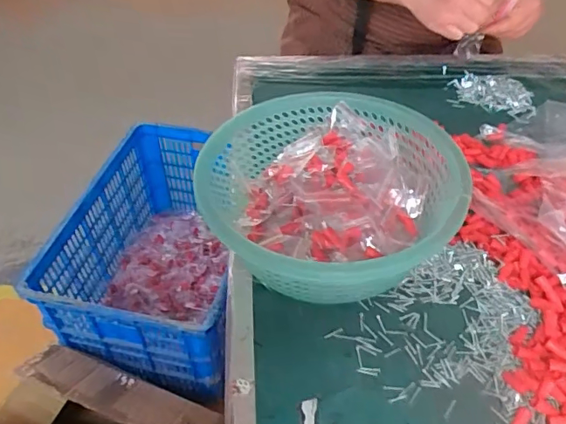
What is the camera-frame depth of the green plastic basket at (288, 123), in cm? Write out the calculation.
Opposite edges: (193, 189), (473, 189)
True span parallel to the image plane ≈ 30.4 cm
Span in pixels = 473 - 193 = 280 px
Focal length ≈ 490 px
Depth = focal length * true span / span in pixels = 490 * 30.4 / 280 = 53.2 cm
